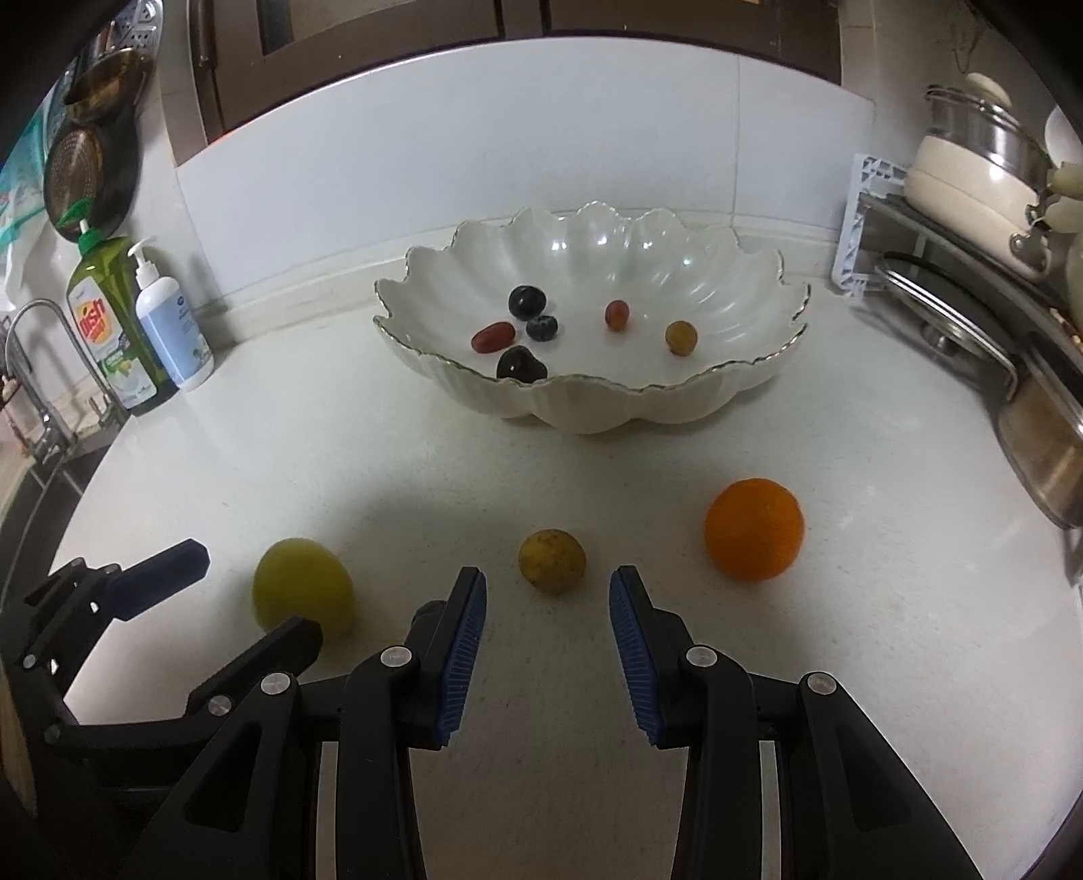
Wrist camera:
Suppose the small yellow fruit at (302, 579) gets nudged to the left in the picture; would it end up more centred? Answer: no
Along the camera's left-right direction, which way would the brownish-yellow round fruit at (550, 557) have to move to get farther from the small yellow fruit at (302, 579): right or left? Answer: right
